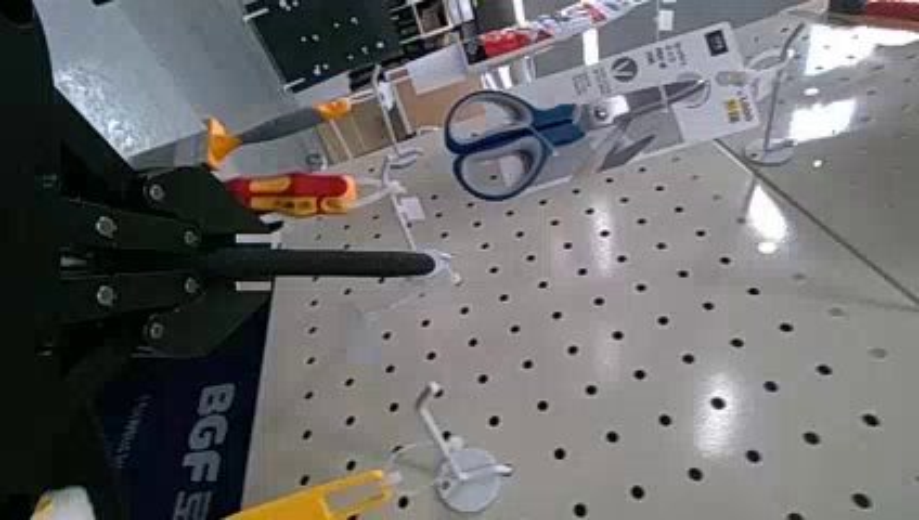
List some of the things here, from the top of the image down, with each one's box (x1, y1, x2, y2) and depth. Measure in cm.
- black pegboard panel: [245, 0, 399, 91], 428.8 cm
- red and white package: [464, 0, 648, 72], 42.4 cm
- white pegboard hook: [743, 22, 806, 165], 36.1 cm
- white pegboard hook: [371, 63, 423, 169], 49.2 cm
- blue-handled scissors: [444, 80, 707, 202], 29.8 cm
- orange and gray tool: [128, 98, 351, 169], 44.3 cm
- orange and gray tool: [225, 171, 358, 217], 30.4 cm
- dark blue box: [100, 306, 269, 520], 39.2 cm
- white pegboard hook: [416, 381, 514, 514], 24.5 cm

